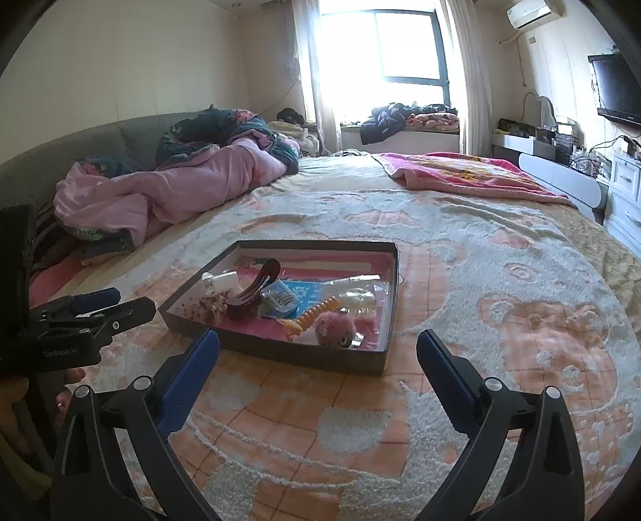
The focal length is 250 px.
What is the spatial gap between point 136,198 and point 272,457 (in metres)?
0.83

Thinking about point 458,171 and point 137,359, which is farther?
point 458,171

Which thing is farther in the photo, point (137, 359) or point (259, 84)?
point (259, 84)

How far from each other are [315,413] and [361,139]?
9.448ft

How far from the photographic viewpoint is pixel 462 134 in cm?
218.5

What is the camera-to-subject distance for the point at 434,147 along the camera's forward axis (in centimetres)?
239.9

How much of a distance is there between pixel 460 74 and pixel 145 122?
3.07m

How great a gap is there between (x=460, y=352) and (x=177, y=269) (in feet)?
1.74

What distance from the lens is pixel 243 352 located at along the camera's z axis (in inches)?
10.18

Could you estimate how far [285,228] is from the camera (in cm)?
59.1

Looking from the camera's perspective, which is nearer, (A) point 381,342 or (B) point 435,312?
(A) point 381,342

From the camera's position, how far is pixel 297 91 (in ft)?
7.78

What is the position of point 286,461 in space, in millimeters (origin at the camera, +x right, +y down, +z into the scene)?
(-26, 157, 145)

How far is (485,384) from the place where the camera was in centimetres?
6.1

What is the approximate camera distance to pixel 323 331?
22.2 cm

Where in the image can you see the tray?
(391, 304)

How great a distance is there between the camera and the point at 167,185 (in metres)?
0.68

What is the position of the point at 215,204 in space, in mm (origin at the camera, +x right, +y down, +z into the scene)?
(-383, -205, 834)
